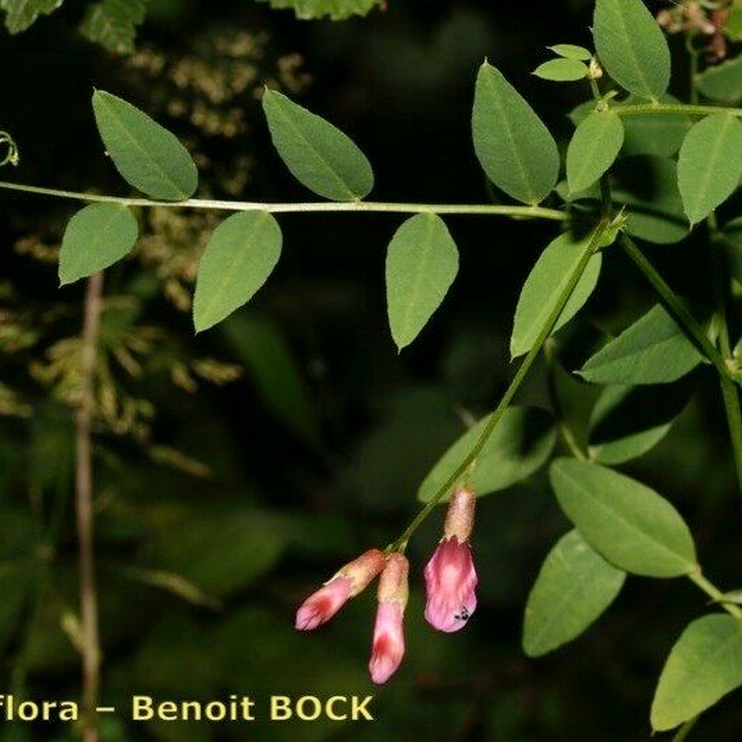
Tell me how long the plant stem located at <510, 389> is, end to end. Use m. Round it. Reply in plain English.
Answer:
I make the plant stem located at <510, 389> about 0.04 m.
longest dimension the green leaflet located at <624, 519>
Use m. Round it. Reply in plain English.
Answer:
I'd say 0.02 m.
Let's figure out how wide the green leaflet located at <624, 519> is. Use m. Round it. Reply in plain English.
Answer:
Roughly 0.01 m.
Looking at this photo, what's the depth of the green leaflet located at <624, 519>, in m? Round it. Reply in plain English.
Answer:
Depth: 0.23 m.
